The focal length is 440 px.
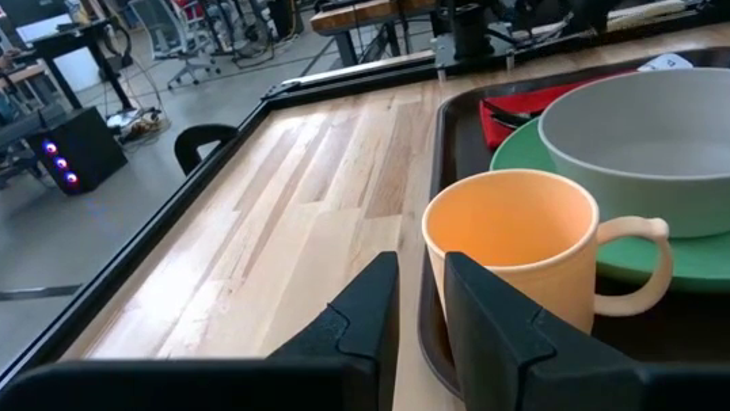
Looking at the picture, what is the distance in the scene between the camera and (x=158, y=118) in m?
4.091

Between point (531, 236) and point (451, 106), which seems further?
point (451, 106)

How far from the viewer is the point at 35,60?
345.5 cm

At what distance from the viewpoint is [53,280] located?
7.667ft

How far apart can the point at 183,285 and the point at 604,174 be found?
13.77 inches

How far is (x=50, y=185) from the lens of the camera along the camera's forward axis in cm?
364.5

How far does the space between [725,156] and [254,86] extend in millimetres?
4267

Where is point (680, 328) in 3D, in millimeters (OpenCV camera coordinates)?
(173, 68, 231)

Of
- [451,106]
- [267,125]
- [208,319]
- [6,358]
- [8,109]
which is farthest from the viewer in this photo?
[8,109]

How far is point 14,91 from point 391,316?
4187 millimetres

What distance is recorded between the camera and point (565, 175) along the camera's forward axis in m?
0.292

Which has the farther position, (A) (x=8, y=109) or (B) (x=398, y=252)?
(A) (x=8, y=109)

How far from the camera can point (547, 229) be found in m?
0.238

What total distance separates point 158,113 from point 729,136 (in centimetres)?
450.9

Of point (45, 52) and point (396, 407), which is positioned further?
point (45, 52)

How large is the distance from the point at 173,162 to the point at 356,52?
2.080 meters

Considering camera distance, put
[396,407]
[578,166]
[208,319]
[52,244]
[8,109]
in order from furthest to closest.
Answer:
1. [8,109]
2. [52,244]
3. [208,319]
4. [578,166]
5. [396,407]

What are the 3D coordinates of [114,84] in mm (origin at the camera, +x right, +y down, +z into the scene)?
(-2294, -1111, 4108)

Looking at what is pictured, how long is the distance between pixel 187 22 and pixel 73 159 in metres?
2.197

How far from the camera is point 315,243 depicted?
405 millimetres

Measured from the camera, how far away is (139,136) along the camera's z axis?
408.1 centimetres

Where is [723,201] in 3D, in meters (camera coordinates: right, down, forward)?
(0.203, -0.002, 0.236)

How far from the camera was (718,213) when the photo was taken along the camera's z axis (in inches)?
9.69
